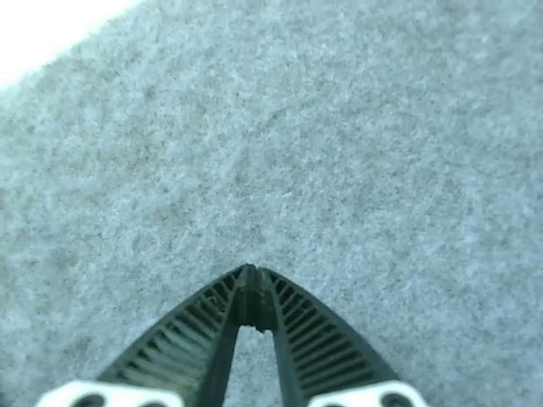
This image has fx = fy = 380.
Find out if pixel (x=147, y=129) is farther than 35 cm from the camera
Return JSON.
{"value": false}
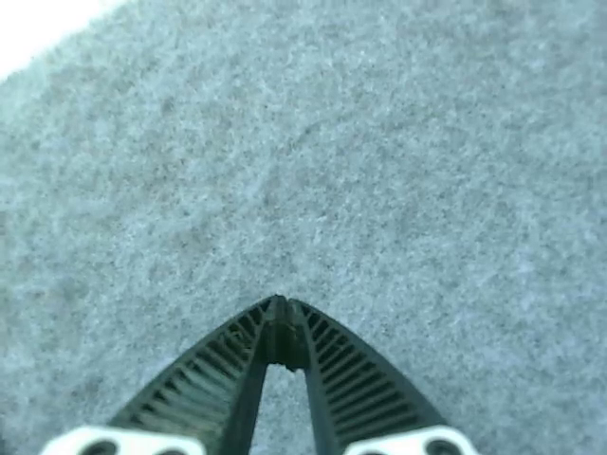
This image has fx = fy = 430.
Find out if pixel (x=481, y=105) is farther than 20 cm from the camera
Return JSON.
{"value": false}
